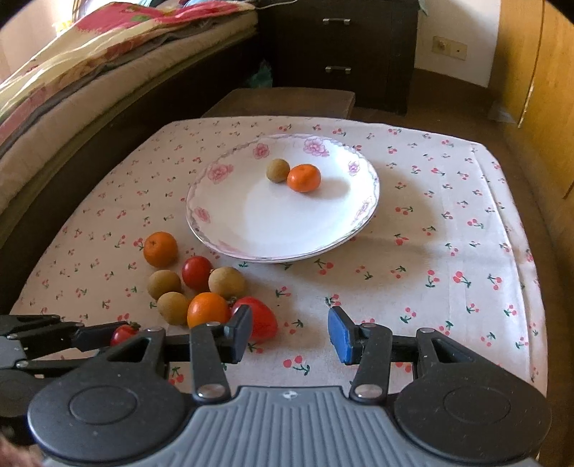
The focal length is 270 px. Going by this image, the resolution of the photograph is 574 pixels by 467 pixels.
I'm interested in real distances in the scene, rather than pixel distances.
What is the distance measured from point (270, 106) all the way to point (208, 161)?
189mm

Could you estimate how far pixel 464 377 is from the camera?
2.14 inches

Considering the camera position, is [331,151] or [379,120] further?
[379,120]

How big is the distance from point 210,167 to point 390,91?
2.845 ft

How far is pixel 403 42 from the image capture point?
64.4cm

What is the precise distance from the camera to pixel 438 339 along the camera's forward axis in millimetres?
79

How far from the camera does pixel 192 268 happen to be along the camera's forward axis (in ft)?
0.678

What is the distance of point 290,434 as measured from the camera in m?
0.044

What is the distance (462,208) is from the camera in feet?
0.801

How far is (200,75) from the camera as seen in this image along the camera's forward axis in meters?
0.549

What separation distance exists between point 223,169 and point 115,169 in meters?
0.232

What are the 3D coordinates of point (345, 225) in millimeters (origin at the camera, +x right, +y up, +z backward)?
(48, 21, -229)

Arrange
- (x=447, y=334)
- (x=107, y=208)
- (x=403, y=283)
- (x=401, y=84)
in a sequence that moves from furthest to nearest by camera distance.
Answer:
(x=401, y=84) → (x=107, y=208) → (x=403, y=283) → (x=447, y=334)

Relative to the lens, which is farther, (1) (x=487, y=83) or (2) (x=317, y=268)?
(1) (x=487, y=83)

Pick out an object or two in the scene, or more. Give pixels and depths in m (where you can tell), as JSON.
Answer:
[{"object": "red tomato", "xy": [264, 322], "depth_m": 0.178}, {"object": "dark dresser", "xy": [341, 47], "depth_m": 0.730}, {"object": "white cloth", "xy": [448, 252], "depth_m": 0.214}, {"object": "white floral plate", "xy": [251, 216], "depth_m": 0.260}, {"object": "bed", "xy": [90, 72]}]

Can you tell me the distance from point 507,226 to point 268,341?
0.894ft

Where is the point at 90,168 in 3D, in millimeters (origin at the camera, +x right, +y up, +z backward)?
(-331, 135, -338)

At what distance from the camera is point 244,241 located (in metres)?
0.238
